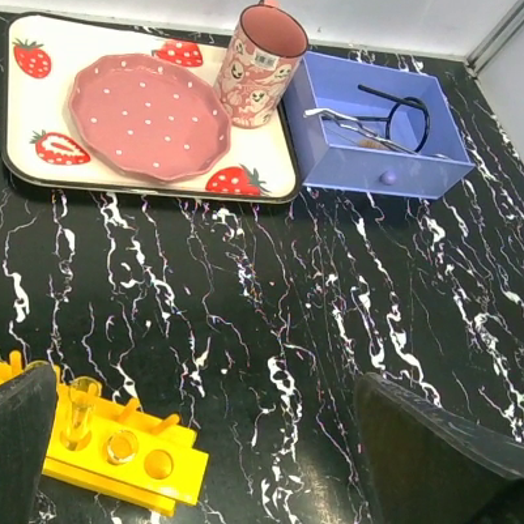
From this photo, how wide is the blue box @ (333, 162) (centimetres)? Maybe 24 cm.
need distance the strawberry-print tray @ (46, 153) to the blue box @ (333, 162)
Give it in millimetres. Just about 341 mm.
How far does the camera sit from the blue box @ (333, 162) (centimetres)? About 63 cm.
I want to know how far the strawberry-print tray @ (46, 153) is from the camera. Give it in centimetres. About 56 cm from the camera.
